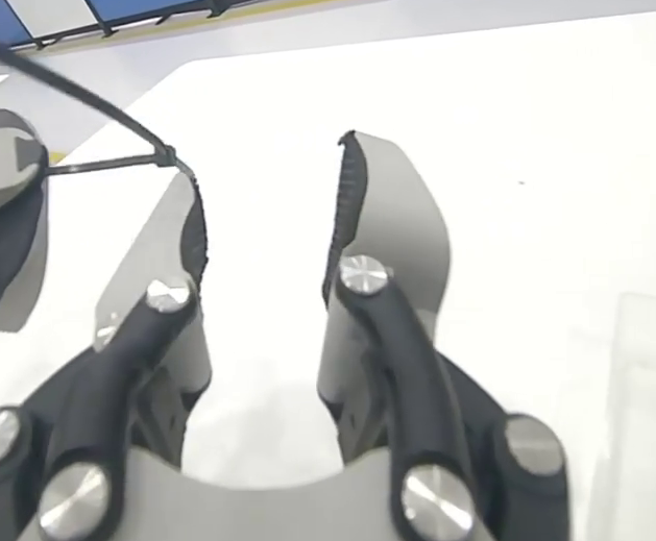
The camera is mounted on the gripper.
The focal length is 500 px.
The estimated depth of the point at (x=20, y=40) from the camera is 127 in.
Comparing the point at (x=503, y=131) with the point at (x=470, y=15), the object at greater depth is the point at (x=470, y=15).
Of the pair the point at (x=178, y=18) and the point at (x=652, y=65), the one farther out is the point at (x=178, y=18).
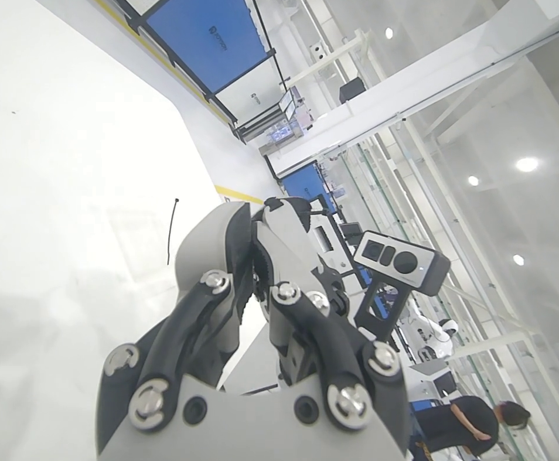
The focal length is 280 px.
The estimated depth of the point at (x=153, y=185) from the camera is 16 in.
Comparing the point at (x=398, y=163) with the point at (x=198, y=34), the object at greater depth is the point at (x=398, y=163).
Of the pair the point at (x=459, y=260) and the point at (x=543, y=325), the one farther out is the point at (x=459, y=260).
